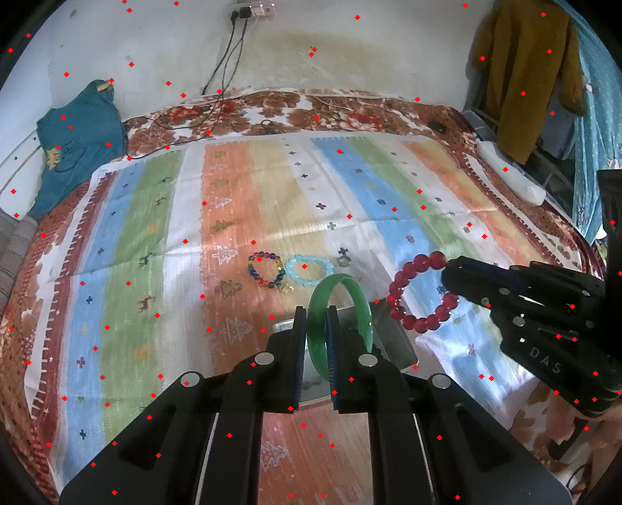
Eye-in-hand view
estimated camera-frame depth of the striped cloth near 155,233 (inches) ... 14.6
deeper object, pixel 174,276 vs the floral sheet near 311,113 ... floral sheet near 311,113
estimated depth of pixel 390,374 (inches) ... 2.6
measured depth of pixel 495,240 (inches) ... 19.0
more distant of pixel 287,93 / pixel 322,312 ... pixel 287,93
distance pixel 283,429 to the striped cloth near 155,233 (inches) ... 15.2
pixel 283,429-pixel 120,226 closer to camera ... pixel 283,429
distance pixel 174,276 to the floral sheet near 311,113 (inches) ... 29.4
